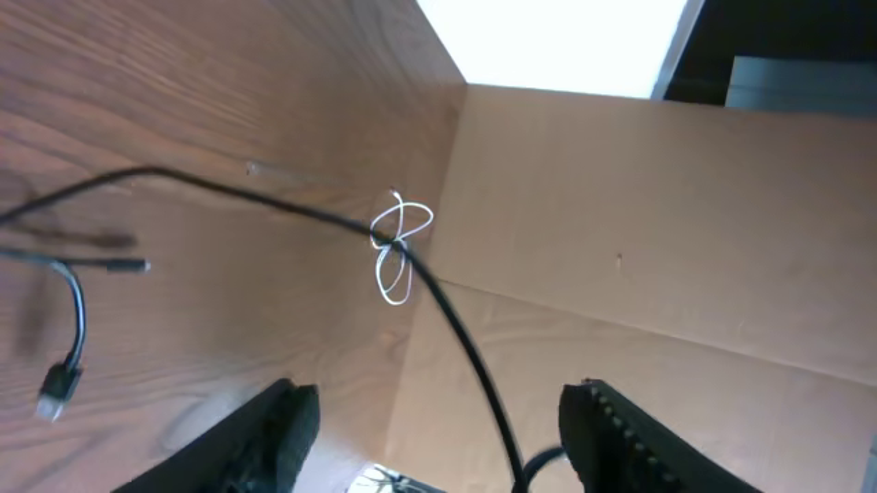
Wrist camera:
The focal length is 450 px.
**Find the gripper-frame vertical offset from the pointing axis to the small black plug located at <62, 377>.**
Go 5.3 in down.

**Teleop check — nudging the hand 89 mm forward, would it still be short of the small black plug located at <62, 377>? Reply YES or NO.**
YES

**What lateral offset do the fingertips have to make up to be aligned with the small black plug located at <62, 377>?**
It comes to 9.9 in left.

